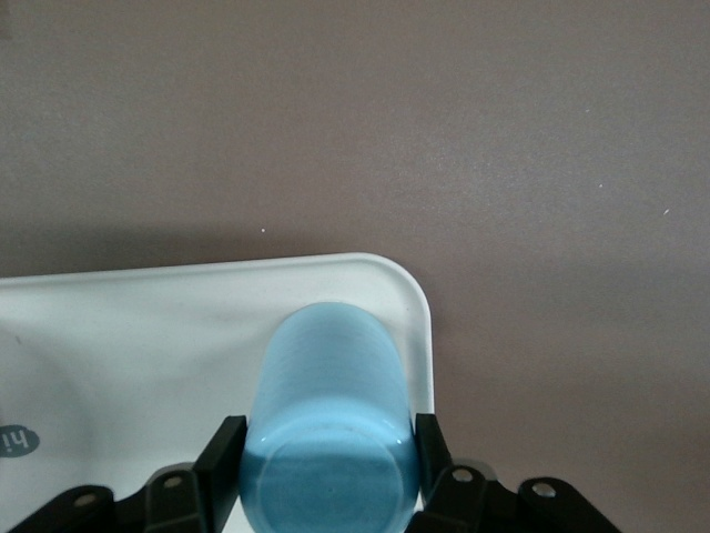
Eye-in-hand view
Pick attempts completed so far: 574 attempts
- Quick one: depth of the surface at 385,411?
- approx. 13.6 centimeters
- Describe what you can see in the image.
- Your black gripper fingers are on either side of a light blue cup at a white tray's corner, on a plain brownish-grey surface.
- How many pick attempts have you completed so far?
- 574 attempts
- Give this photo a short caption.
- Gripper holding a cup over a tray
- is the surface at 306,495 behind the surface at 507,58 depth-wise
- no
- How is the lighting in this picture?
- The lighting is rather dim and soft, with gentle shadows on the surface.
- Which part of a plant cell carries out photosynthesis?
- The chloroplast
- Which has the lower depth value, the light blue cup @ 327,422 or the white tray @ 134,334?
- the light blue cup
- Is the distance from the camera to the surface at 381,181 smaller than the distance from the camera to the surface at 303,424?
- no
